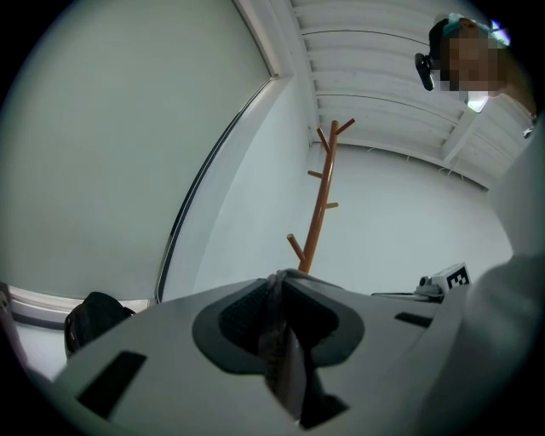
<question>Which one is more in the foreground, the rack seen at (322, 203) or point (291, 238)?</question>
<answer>point (291, 238)</answer>
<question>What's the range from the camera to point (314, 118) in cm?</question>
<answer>120.6 centimeters</answer>
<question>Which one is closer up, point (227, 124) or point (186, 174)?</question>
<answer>point (186, 174)</answer>
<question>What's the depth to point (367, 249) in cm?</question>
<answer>100.9 centimeters</answer>
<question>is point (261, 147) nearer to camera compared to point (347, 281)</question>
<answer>yes</answer>
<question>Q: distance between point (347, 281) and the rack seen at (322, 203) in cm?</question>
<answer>102.2 centimeters</answer>
